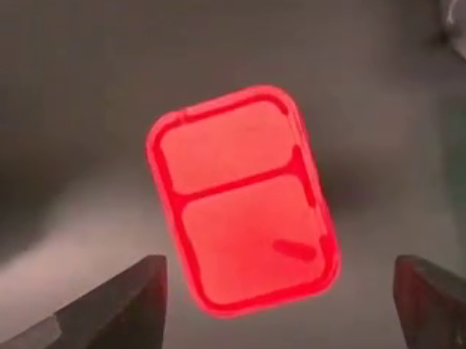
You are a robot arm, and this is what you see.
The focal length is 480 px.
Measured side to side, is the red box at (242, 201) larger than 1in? Yes.
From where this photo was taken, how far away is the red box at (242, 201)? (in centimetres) 14.5cm.
